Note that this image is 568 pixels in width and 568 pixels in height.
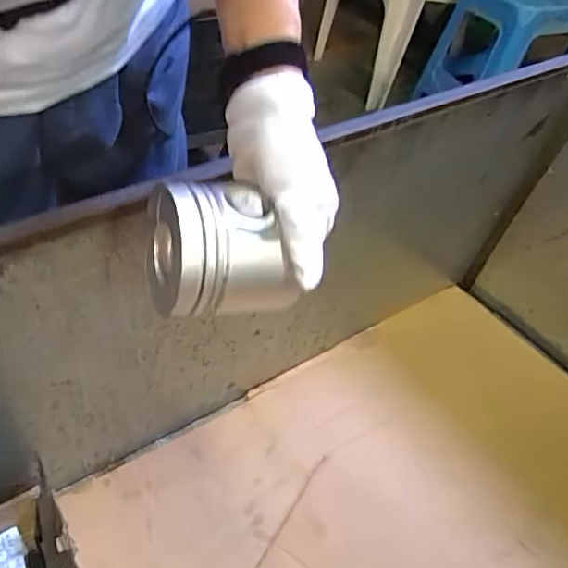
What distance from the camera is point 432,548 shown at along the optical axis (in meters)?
0.779

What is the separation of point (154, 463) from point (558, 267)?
71.4 cm

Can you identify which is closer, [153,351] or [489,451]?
[153,351]

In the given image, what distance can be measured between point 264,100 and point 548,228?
0.736 metres

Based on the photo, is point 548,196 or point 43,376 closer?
point 43,376

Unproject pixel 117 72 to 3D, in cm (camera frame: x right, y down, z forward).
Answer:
(-15.7, -19.3, 46.0)

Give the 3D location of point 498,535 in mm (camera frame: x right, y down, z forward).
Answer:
(299, 372, 861)

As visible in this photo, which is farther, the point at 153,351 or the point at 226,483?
the point at 226,483

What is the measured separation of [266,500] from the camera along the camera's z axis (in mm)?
744

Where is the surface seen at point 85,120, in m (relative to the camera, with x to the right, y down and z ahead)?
(-0.190, -0.153, 0.467)

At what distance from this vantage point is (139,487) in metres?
0.723

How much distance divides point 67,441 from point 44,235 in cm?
33.0

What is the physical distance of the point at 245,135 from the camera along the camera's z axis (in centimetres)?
36.1

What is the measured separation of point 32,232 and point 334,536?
571 millimetres

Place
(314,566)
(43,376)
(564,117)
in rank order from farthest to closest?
1. (564,117)
2. (314,566)
3. (43,376)

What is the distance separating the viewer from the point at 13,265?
0.401 metres

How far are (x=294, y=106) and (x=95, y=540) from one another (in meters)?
0.598

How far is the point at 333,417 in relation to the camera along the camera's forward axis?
2.866 feet

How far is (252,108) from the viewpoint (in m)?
0.354

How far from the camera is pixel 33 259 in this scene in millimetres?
411

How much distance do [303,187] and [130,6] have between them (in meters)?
0.226

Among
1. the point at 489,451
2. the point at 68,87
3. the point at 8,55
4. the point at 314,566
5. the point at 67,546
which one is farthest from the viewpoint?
the point at 489,451

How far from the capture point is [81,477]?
2.296 feet
